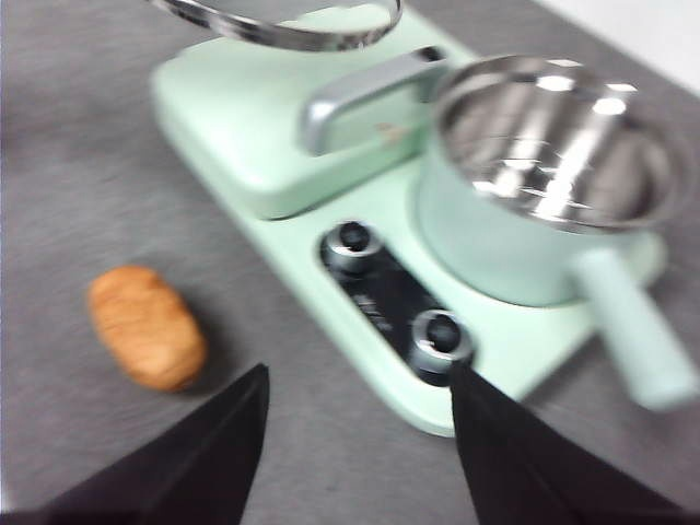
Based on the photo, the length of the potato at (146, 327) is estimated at 9.5 cm.
